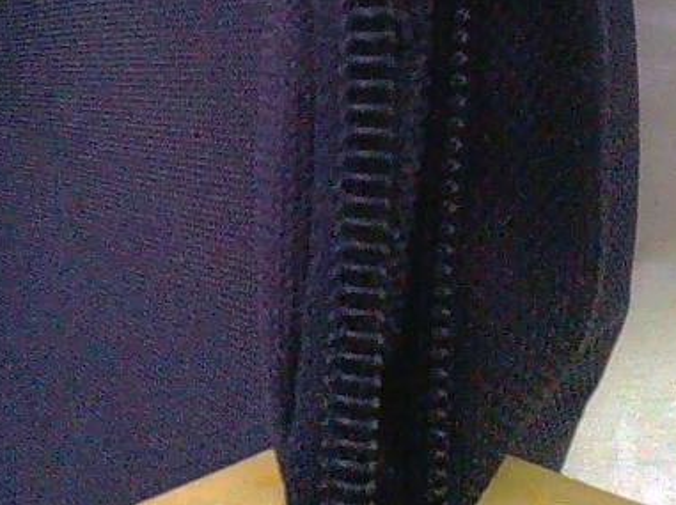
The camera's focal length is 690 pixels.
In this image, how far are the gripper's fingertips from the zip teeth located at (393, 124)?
54 mm away.
